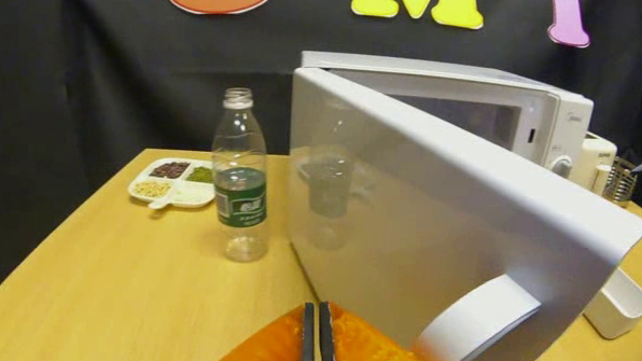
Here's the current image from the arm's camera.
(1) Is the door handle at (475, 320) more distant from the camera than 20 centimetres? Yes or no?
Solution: no
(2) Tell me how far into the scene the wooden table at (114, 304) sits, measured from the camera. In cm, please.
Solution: 28.5 centimetres
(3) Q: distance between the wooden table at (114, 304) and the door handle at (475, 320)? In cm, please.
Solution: 33.3 centimetres
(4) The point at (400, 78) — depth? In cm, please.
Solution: 33.8 centimetres
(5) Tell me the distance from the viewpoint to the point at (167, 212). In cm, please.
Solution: 46.1 centimetres
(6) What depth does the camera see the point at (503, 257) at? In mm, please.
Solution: 115 millimetres
